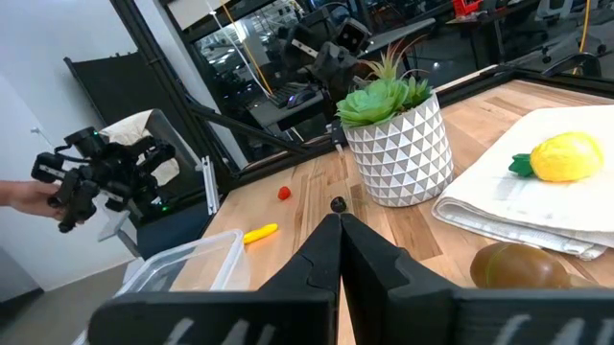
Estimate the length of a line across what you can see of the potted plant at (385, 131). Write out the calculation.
Real span ~ 12.2 cm
Edges: (350, 146), (439, 111)
Span in pixels = sqrt((439 - 350)**2 + (146 - 111)**2) = 96 px
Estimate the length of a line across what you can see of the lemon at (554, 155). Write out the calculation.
Real span ~ 4.4 cm
Edges: (549, 139), (563, 181)
Span in pixels = sqrt((563 - 549)**2 + (181 - 139)**2) = 44 px
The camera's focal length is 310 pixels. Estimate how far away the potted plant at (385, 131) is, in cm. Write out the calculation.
Distance = focal length * real span / span in pixels = 310 * 12.2 / 96 = 39.4 cm
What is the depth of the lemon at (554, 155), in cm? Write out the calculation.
Distance = focal length * real span / span in pixels = 310 * 4.4 / 44 = 31.0 cm
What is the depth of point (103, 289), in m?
2.624
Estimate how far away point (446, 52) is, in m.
3.225
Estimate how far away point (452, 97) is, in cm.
72.1
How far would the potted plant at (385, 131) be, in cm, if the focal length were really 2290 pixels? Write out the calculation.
Distance = focal length * real span / span in pixels = 2290 * 12.2 / 96 = 291.0 cm
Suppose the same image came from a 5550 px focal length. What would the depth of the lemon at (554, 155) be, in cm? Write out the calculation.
Distance = focal length * real span / span in pixels = 5550 * 4.4 / 44 = 555.0 cm
